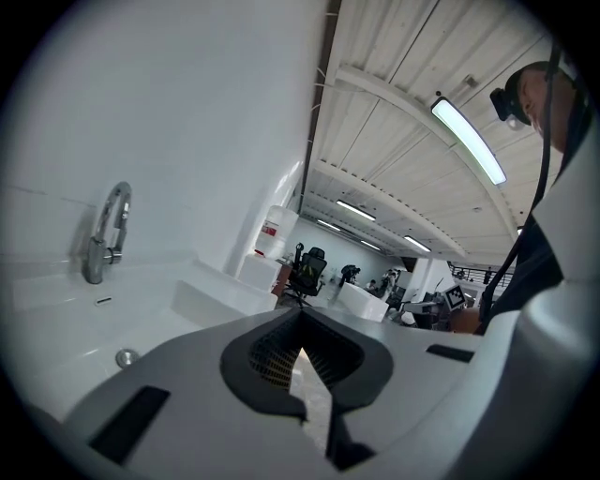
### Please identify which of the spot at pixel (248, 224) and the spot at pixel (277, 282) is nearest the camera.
the spot at pixel (248, 224)

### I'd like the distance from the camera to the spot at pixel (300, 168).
about 2.62 m

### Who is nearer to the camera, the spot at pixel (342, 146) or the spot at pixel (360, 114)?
the spot at pixel (360, 114)

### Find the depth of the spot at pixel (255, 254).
about 1.17 m

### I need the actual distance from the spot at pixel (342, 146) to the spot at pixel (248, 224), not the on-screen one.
about 2.09 m

